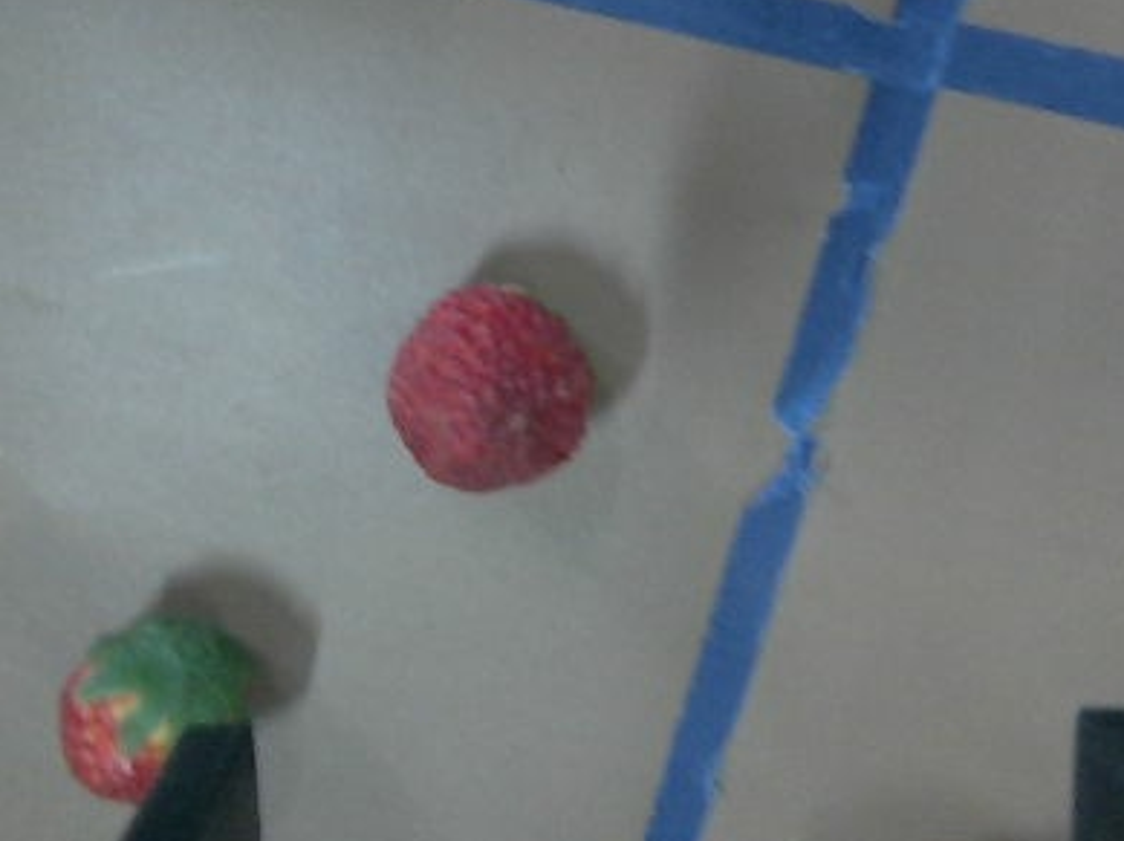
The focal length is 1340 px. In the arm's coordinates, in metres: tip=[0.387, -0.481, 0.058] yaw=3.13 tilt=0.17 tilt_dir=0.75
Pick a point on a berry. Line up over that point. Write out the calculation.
Berry: pixel (489, 388)
Where the gripper would land: (680, 531)
Error right in the picture ≈ -0.026 m
Error up in the picture ≈ 0.033 m
Picture right, in the arm's axes = (cos(yaw), sin(yaw)) = (cos(3.13), sin(3.13)) = (-1.000, 0.012)
Picture up, in the arm's axes = (-sin(yaw), cos(yaw)) = (-0.012, -1.000)
Move = error right × picture right + error up × picture up = -0.026 × (-1.000, 0.012) + 0.033 × (-0.012, -1.000) = (0.026, -0.033) m
New position = tip + move = (0.387, -0.481) + (0.026, -0.033) = (0.413, -0.514) m
Length of the move = √(0.026² + (-0.033)²) = 0.042 m
Lined up to begin with (within 0.02 m)? 0.042 ≥ 0.02, so no
